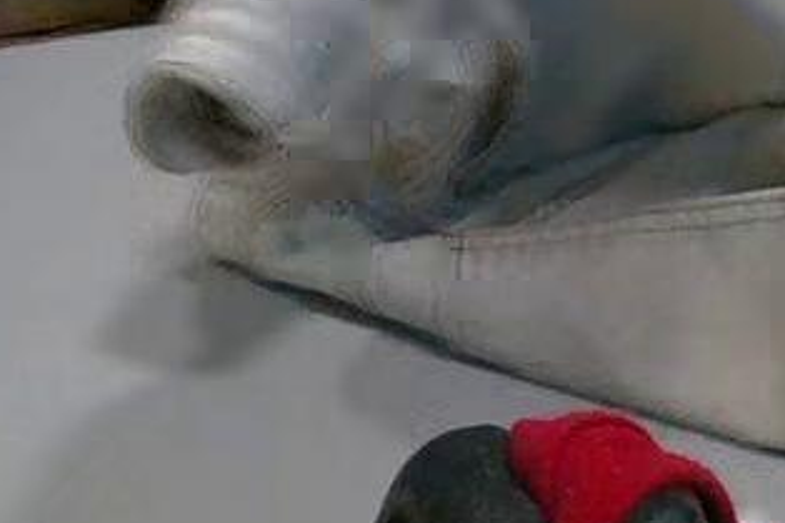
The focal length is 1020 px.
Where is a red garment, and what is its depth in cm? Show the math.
Pixel: (586, 464)
Opposite edges: (545, 514), (706, 468)
Size in pixels = √((706 − 545)² + (514 − 468)²) = 167 px
True size ≈ 1.3 cm
Depth = focal length × true size / size in pixels = 1020 × 1.3 / 167 = 7.9 cm
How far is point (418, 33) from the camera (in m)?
0.278
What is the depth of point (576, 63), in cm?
32.1
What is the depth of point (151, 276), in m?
0.403
